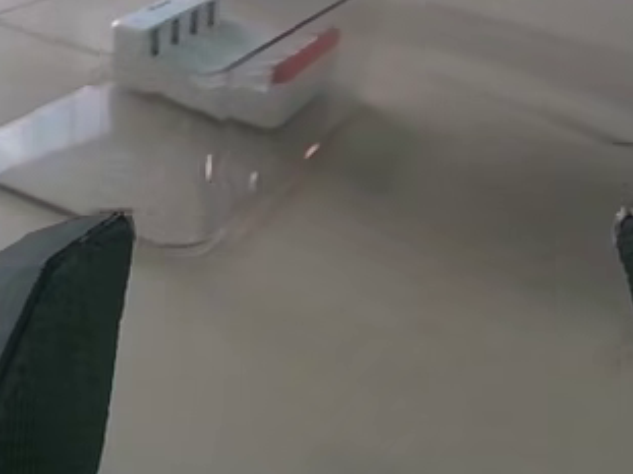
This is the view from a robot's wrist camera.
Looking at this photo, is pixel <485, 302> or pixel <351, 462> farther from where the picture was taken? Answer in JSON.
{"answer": "pixel <485, 302>"}

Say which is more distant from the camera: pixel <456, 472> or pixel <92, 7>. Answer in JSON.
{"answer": "pixel <92, 7>"}

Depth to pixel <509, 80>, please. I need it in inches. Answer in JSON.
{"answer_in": 15.0}

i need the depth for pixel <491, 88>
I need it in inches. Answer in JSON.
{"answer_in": 14.4}

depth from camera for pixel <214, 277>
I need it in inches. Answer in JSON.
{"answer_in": 8.5}

